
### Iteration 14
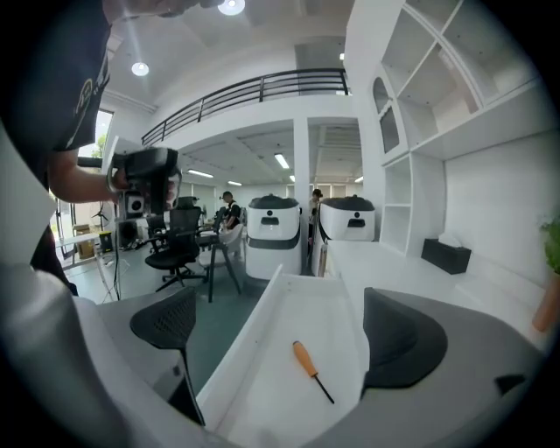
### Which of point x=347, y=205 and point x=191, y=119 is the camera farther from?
point x=191, y=119


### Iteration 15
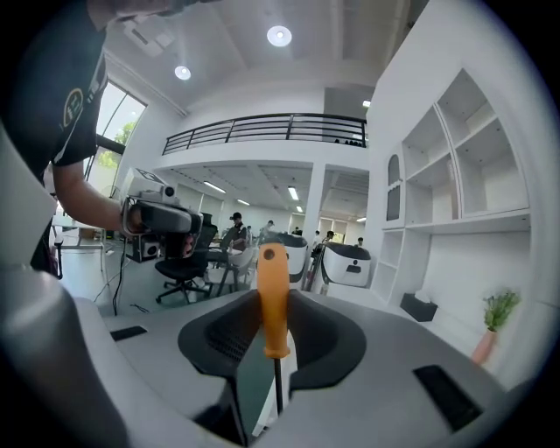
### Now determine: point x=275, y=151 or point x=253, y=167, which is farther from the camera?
point x=253, y=167

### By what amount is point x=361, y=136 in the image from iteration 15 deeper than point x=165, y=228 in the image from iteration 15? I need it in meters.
1.99

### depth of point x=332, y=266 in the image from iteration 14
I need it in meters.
0.64

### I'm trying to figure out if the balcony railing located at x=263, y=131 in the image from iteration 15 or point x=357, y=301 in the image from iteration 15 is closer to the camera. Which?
point x=357, y=301 in the image from iteration 15

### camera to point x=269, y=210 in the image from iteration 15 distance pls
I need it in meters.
5.45

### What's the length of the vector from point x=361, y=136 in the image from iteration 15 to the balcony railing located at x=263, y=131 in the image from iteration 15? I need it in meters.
2.06

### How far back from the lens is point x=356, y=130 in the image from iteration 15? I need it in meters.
2.19

